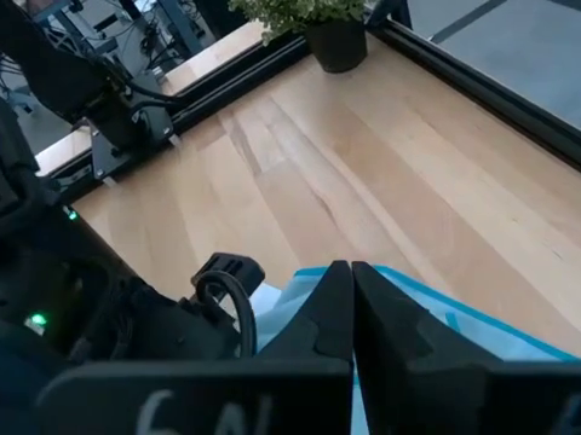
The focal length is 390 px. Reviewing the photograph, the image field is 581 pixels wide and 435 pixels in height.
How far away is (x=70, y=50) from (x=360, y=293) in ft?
1.676

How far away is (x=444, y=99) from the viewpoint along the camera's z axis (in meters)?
0.421

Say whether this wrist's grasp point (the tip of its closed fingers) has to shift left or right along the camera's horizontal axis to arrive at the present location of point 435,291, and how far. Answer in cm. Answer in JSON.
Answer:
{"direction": "right", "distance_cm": 9.6}

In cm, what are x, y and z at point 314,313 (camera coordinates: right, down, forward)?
(0.4, 1.8, 7.1)

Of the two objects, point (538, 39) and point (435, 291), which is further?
point (538, 39)

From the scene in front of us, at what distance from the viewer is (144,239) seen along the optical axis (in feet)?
1.596

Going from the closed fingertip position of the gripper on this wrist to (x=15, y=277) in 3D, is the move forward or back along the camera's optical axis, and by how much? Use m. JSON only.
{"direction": "forward", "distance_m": 0.051}

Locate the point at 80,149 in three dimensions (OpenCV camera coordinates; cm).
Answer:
(-33.8, -11.1, 65.8)

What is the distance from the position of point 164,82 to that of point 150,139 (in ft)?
0.588

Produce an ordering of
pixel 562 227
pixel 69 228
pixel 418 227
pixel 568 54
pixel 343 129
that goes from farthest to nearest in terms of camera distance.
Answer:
pixel 568 54
pixel 343 129
pixel 418 227
pixel 562 227
pixel 69 228

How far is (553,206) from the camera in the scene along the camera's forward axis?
12.00 inches

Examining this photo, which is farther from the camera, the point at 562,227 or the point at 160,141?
the point at 160,141

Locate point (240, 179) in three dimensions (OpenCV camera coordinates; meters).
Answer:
(-0.060, -0.046, 0.481)

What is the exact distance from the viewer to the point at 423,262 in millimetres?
324

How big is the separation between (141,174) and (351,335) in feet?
1.830

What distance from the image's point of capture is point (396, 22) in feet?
1.694

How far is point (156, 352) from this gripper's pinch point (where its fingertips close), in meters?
0.150

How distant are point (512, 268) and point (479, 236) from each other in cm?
3.8

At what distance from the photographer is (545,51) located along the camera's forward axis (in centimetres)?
149.9

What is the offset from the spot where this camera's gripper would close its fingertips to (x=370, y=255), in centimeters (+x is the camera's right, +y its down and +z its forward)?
(5.4, 1.5, 24.1)

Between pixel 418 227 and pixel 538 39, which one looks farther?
pixel 538 39

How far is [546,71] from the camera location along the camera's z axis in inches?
56.57

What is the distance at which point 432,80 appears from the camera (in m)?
0.446

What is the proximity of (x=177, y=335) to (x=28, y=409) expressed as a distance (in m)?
0.074

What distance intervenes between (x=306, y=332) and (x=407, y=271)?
280 millimetres

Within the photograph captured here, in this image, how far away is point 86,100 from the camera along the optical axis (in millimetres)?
491

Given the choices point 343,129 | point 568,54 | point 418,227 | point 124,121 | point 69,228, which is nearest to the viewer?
point 69,228
